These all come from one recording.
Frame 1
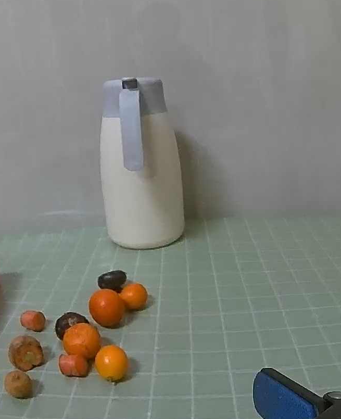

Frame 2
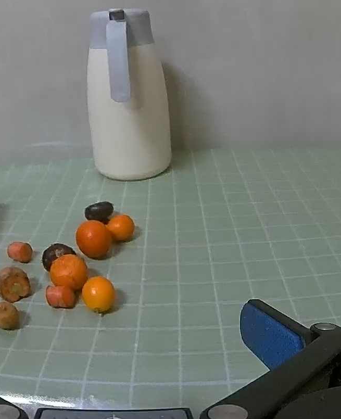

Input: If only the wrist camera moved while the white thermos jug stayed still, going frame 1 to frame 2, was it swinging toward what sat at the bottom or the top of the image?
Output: The bottom
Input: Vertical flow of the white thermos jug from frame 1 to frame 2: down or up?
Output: Up
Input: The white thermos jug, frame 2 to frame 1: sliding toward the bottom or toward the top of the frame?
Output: Toward the bottom
